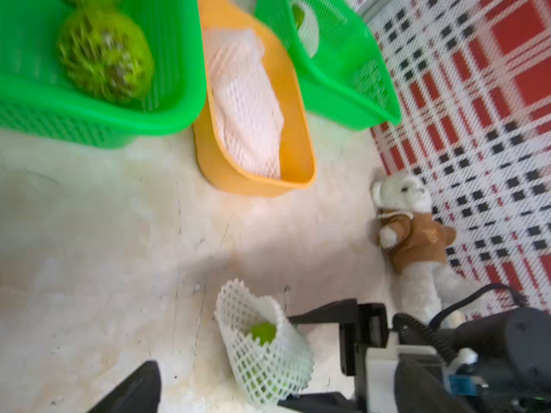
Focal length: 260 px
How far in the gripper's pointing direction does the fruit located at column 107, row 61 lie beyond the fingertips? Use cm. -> 19 cm
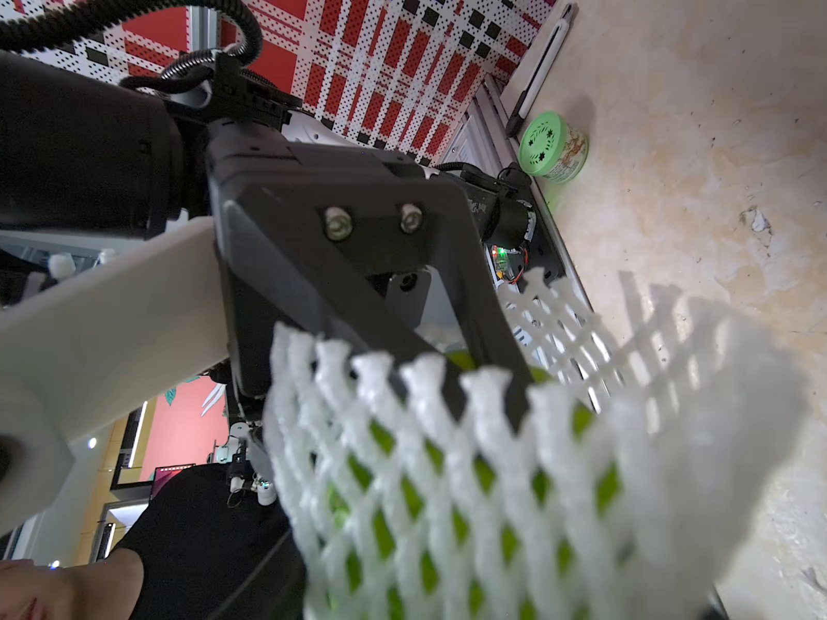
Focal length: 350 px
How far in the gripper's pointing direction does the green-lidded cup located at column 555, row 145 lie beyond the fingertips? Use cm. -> 36 cm
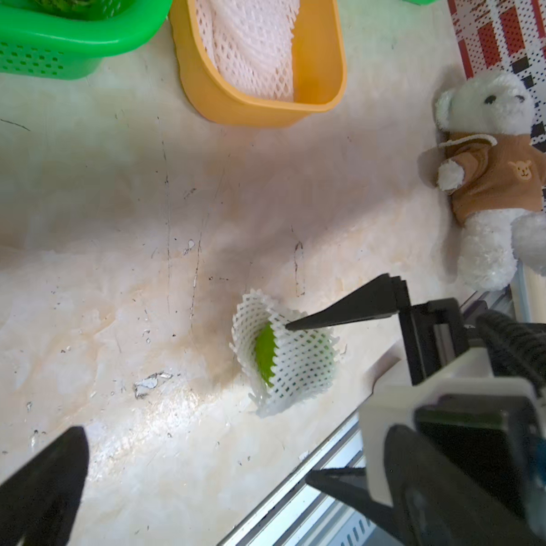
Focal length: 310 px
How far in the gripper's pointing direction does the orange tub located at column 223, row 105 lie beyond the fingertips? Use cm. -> 23 cm
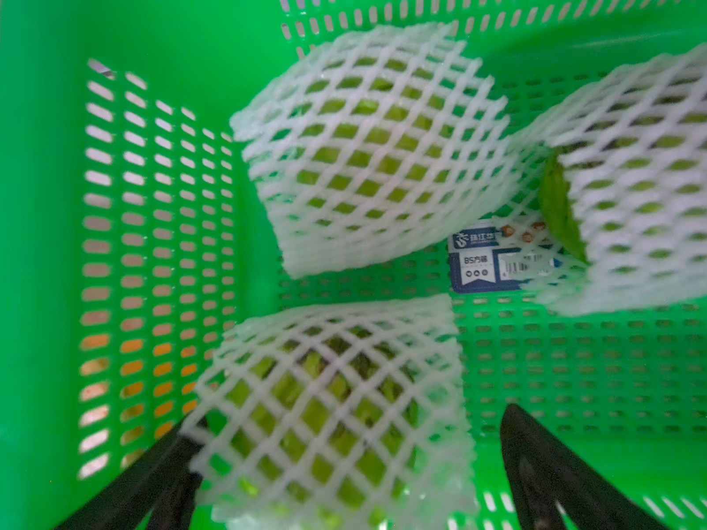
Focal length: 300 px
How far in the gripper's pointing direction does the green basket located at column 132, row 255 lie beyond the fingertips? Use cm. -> 4 cm
